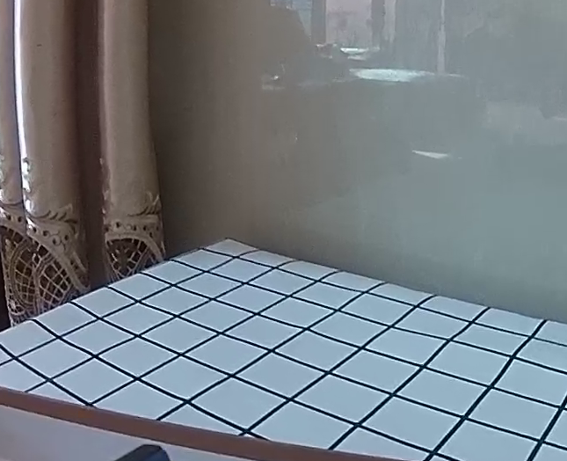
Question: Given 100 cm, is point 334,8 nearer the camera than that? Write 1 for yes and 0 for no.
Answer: 1

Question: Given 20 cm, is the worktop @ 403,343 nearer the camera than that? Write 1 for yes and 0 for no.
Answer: 0

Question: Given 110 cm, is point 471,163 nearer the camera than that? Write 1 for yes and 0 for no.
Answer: 1

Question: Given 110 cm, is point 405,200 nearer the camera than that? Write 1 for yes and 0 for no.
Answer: 1

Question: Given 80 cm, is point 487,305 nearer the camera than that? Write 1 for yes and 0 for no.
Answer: 1

